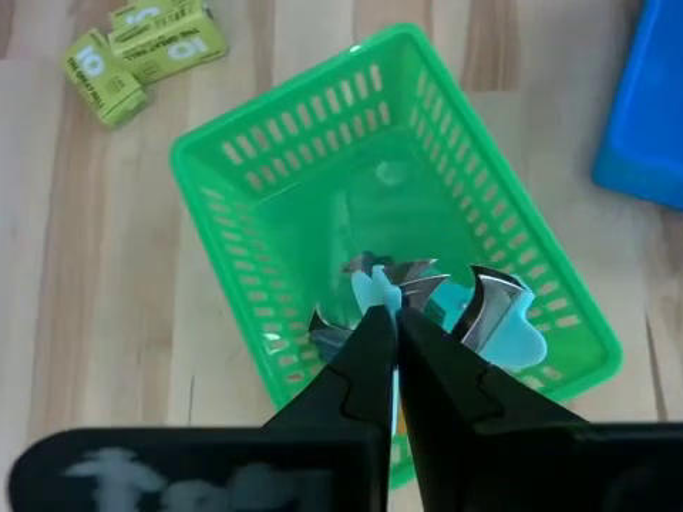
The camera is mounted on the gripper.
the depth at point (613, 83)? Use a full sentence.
From the lens, point (613, 83) is about 22.3cm away.
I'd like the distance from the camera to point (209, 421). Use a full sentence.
The range from the camera to point (209, 421) is 21.9cm.
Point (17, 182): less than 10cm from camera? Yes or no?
No.
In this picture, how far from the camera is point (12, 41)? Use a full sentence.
From the viewpoint of this photo, point (12, 41) is 28.4cm away.
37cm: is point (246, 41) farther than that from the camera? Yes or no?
No.
